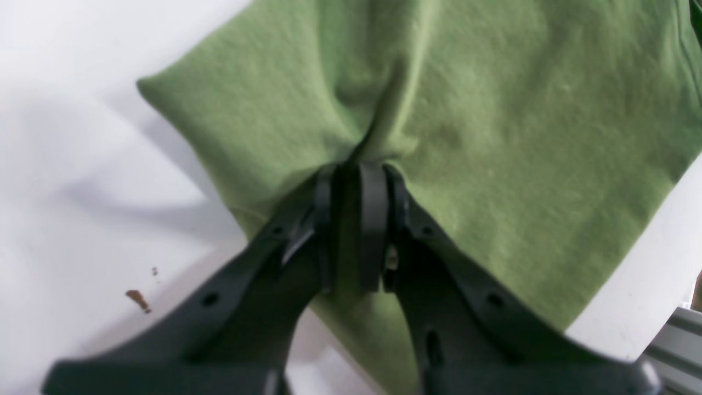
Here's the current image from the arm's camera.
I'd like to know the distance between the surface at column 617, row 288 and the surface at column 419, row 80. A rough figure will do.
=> about 6 inches
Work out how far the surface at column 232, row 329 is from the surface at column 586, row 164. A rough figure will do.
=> about 6 inches
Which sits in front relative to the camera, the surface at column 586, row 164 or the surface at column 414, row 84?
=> the surface at column 414, row 84
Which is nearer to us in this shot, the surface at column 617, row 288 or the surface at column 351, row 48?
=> the surface at column 351, row 48
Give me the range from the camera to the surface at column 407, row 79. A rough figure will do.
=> about 4 inches
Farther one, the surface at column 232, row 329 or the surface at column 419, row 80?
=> the surface at column 419, row 80
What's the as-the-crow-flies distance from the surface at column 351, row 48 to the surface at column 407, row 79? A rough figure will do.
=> about 1 inch
